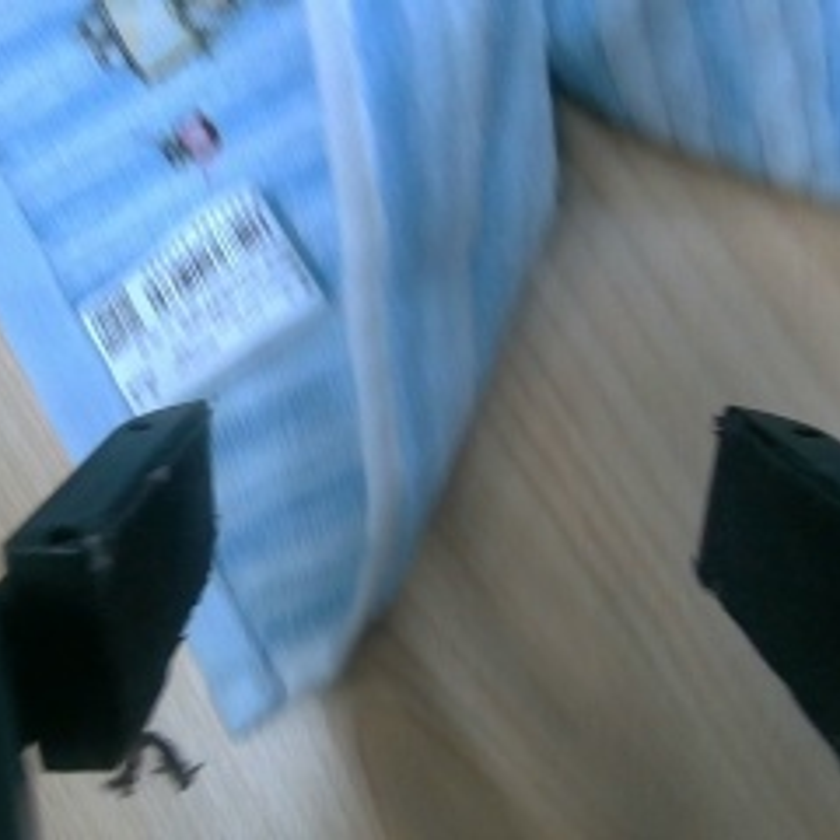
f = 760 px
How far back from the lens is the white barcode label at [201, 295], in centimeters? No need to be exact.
14 centimeters.
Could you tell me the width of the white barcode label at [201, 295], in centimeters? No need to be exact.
3 centimeters.
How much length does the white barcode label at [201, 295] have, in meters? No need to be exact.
0.04 meters.
